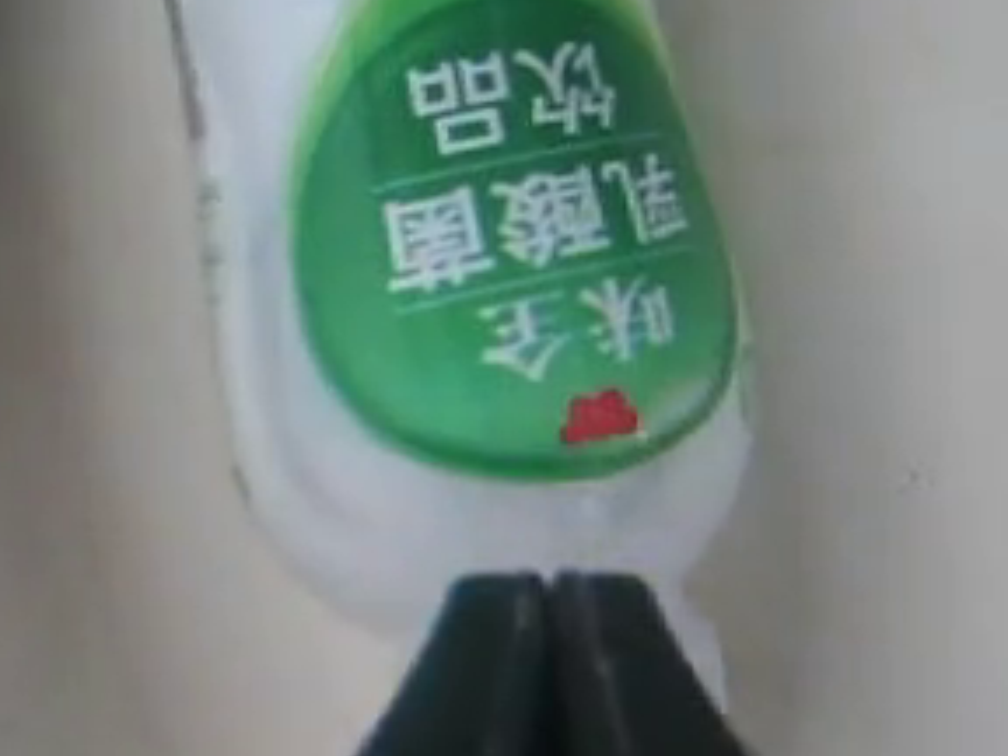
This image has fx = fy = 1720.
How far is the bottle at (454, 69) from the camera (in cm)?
19.5
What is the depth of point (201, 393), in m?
0.253
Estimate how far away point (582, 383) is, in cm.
17.9
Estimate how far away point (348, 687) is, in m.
0.249
